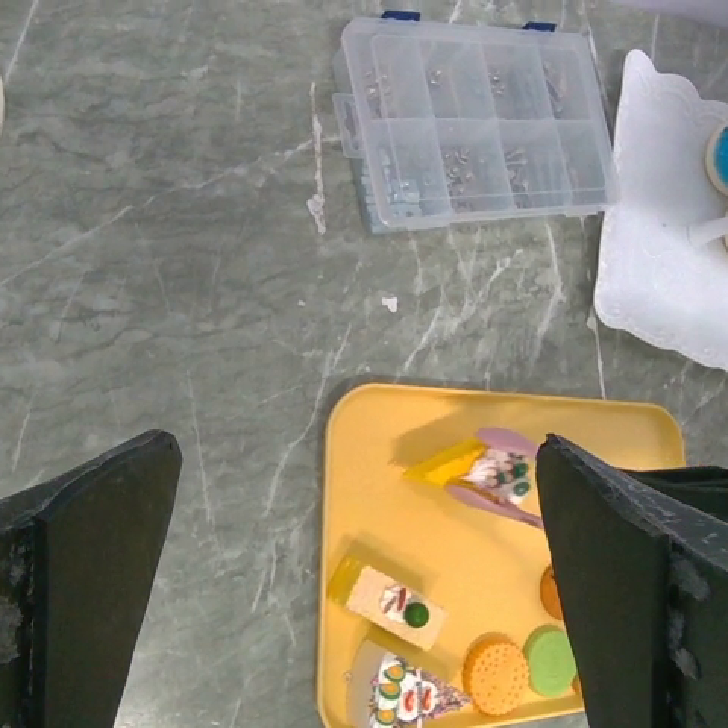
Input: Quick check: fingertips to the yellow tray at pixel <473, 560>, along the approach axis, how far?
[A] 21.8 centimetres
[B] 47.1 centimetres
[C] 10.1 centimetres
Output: [C]
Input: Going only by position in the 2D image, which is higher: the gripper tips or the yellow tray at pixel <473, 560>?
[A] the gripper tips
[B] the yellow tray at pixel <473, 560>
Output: [A]
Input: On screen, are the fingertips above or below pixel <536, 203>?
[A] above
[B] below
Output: [B]
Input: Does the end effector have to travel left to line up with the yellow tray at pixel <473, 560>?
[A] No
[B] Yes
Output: [A]
